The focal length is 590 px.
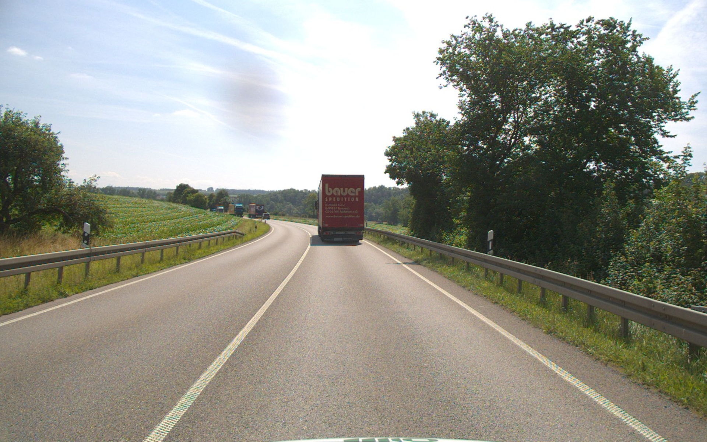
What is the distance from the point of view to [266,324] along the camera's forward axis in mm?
8665

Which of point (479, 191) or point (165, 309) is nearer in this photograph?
point (165, 309)

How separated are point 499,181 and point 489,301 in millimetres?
13109

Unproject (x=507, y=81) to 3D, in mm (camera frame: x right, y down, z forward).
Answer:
(5730, -4996, 23008)

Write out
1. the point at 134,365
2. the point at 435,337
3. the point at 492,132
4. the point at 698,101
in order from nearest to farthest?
the point at 134,365 < the point at 435,337 < the point at 698,101 < the point at 492,132

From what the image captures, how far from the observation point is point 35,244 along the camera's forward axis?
1224 inches

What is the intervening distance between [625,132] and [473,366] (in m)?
18.2

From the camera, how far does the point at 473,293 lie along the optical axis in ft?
41.2

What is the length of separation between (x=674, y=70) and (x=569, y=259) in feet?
25.3

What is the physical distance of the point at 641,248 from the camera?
14.9m

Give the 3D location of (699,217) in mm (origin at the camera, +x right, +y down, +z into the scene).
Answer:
(6844, -8, 11963)

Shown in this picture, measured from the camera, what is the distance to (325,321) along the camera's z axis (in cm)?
893

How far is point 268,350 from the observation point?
6.84m

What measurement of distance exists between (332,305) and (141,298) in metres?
3.71

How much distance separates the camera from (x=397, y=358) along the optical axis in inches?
256

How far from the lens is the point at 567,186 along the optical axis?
21.9 metres

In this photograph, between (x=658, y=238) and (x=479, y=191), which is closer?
(x=658, y=238)

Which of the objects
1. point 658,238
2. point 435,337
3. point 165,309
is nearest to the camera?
point 435,337

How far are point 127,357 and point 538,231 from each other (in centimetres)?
1652

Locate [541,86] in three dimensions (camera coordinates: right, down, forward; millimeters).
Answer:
(6786, -4663, 22150)

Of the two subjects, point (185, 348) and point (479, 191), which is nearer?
point (185, 348)

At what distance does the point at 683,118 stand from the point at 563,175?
4289 mm

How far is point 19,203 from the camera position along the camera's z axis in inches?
1313
